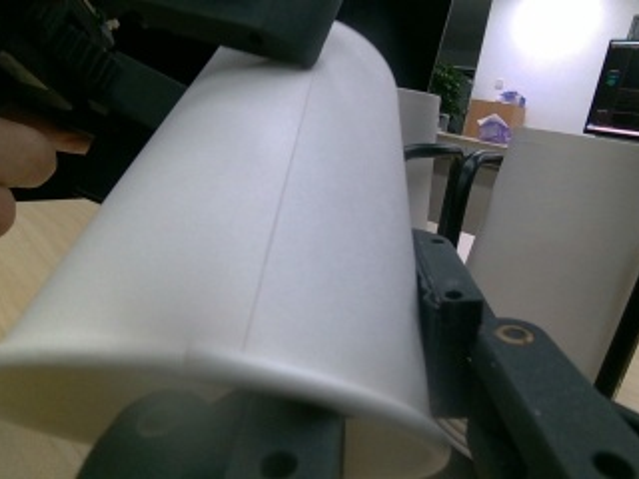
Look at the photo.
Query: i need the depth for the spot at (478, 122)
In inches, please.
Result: 89.8
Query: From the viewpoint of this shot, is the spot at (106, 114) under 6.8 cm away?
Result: No.
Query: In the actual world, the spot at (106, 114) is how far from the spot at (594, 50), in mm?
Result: 2669
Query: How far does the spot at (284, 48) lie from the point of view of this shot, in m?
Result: 0.075
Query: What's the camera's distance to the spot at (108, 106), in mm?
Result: 144
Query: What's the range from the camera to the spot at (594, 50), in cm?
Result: 214.5
